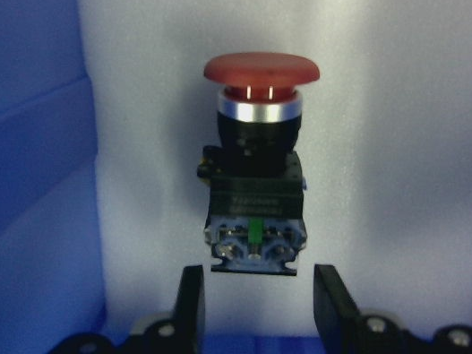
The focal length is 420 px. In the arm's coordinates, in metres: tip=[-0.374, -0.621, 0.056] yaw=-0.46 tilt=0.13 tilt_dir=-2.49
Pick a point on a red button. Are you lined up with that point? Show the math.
Red button: pixel (254, 76)
Going straight down, the gripper lands at: (257, 252)
Offset right in the image ≈ -0.001 m
Offset up in the image ≈ 0.081 m
Image right, in the arm's axes = (cos(yaw), sin(yaw)) = (cos(-0.46), sin(-0.46)) = (0.896, -0.444)
Image up, in the arm's axes = (-sin(yaw), cos(yaw)) = (0.444, 0.896)
Move = offset right × image right + offset up × image up = -0.001 × (0.896, -0.444) + 0.081 × (0.444, 0.896) = (0.035, 0.073) m
Goal = tip + move = (-0.374, -0.621) + (0.035, 0.073) = (-0.339, -0.548) m
Distance to move = √(0.035² + 0.073²) = 0.081 m
Lined up (within 0.02 m)? 0.081 ≥ 0.02, so no
